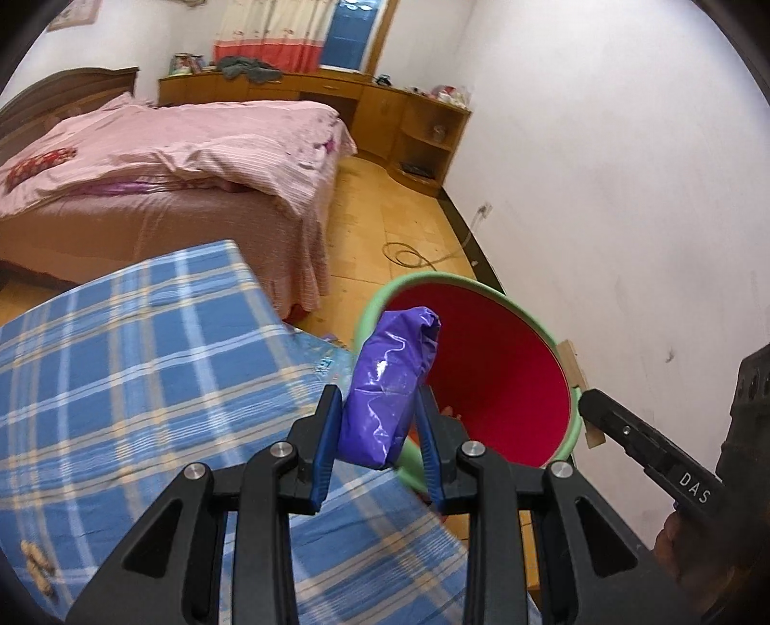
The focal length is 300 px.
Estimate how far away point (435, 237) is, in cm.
175.5
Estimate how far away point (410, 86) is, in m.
2.446
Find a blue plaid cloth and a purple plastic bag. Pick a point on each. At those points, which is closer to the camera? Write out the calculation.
Blue plaid cloth: pixel (167, 363), depth ≈ 19.7 cm
Purple plastic bag: pixel (397, 359), depth ≈ 12.4 cm
Compare the depths: 12.4 < 19.7
Closer: purple plastic bag
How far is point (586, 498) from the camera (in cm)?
5.0
